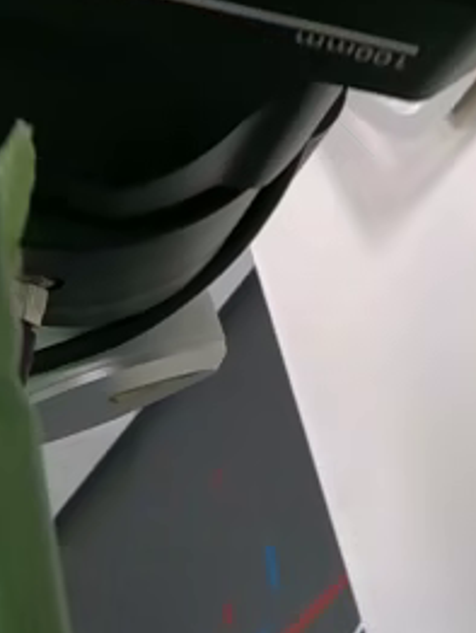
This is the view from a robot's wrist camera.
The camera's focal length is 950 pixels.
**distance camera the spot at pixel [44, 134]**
13 cm

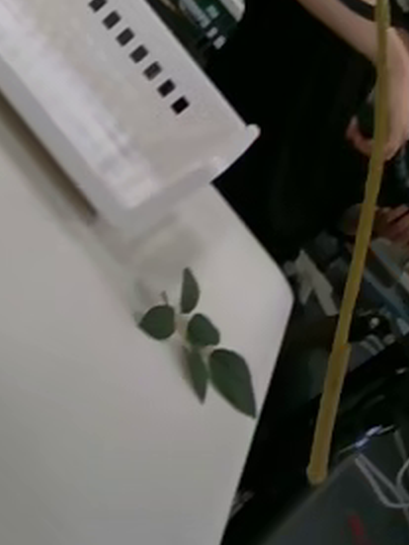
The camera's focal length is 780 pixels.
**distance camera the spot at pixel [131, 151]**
83 cm

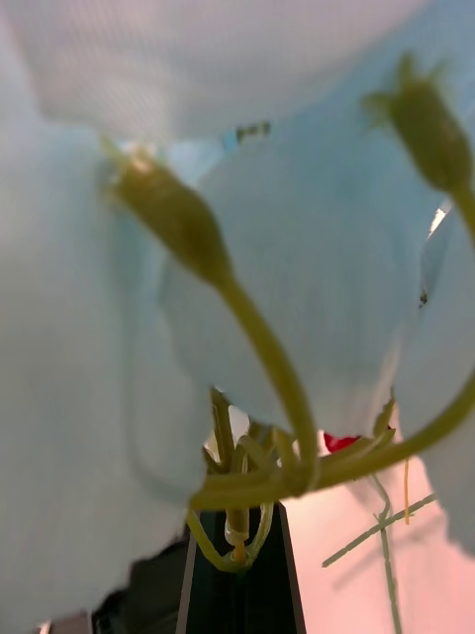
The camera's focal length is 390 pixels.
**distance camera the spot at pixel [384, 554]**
39 cm

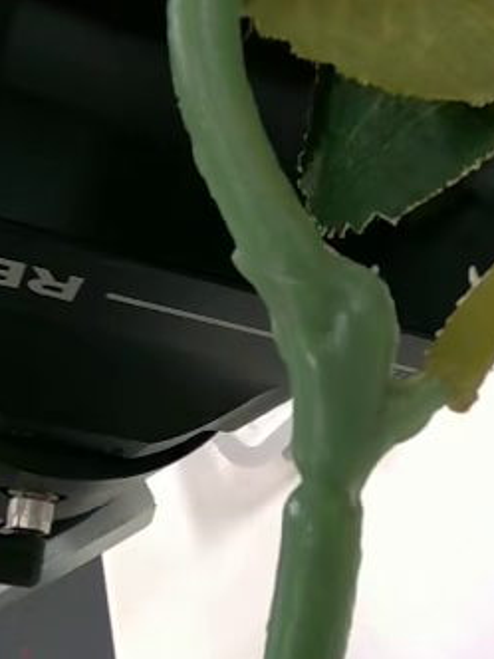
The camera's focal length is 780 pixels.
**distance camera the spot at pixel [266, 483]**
64 cm

